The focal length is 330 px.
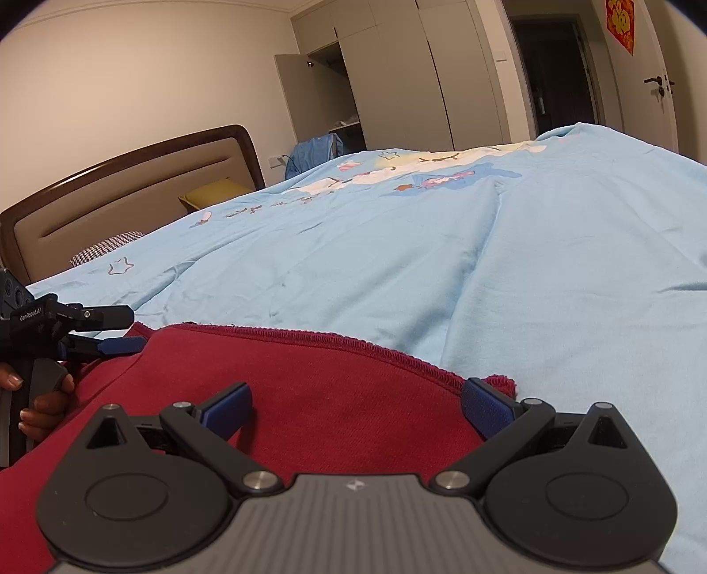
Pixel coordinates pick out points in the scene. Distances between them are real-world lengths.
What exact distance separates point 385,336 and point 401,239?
169 mm

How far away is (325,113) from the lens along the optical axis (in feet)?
9.716

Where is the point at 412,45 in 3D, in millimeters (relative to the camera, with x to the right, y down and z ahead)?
(478, -2174, 2068)

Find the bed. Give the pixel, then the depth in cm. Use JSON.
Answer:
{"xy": [486, 264], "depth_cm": 23.5}

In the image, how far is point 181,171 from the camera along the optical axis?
1.670m

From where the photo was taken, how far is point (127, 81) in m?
1.390

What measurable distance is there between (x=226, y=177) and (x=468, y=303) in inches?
83.89

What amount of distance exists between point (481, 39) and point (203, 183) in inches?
92.30

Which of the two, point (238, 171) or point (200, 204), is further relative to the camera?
point (238, 171)

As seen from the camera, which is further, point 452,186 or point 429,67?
point 429,67

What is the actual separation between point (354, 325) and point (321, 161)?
2612mm

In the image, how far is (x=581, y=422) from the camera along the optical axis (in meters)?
0.070

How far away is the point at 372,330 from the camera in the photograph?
7.96 inches

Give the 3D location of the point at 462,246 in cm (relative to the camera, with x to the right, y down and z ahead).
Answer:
(9.3, -5.2, 27.4)

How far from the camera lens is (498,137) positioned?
2.186 metres

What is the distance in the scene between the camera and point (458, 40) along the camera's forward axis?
1866 mm

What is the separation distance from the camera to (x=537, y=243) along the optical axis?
0.238 meters

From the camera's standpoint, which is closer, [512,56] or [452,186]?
[452,186]
